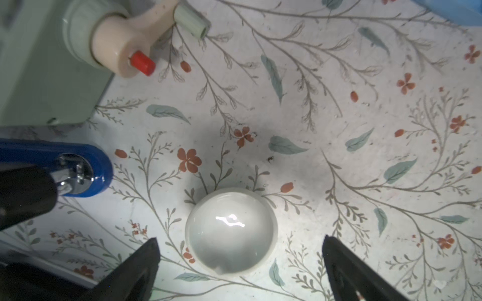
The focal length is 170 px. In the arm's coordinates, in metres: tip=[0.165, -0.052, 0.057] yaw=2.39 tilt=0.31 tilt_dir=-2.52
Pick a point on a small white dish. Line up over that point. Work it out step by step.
Small white dish: at (231, 224)
Where the gripper would land: (236, 213)
Error right in the image ~ -0.004 m
Error up in the image ~ -0.009 m
Image right, in the arm's axes = (cos(yaw), sin(yaw)) = (cos(2.39), sin(2.39)) = (-0.731, 0.683)
Image up, in the arm's axes = (-sin(yaw), cos(yaw)) = (-0.683, -0.731)
Move = error right * image right + error up * image up = -0.004 * (-0.731, 0.683) + (-0.009) * (-0.683, -0.731) = (0.009, 0.004) m
Target = tip + move = (0.165, -0.052) + (0.009, 0.004) = (0.174, -0.048) m
Distance to move = sqrt(0.009**2 + 0.004**2) = 0.010 m
Lined up already (within 0.02 m)? 0.010 < 0.02, so yes
